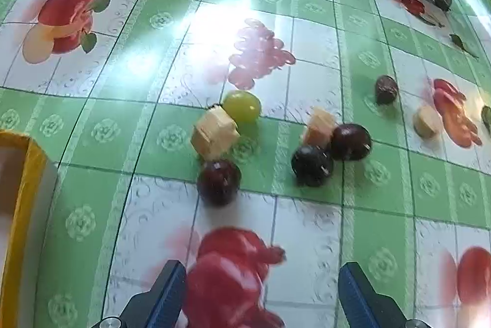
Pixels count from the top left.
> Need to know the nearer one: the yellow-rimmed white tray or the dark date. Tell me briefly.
It's the yellow-rimmed white tray.
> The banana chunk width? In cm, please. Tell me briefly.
Probably around 2.9 cm.
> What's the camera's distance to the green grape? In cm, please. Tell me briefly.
It's about 19.3 cm away.
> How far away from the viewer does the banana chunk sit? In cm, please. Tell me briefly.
I'd estimate 17.3 cm.
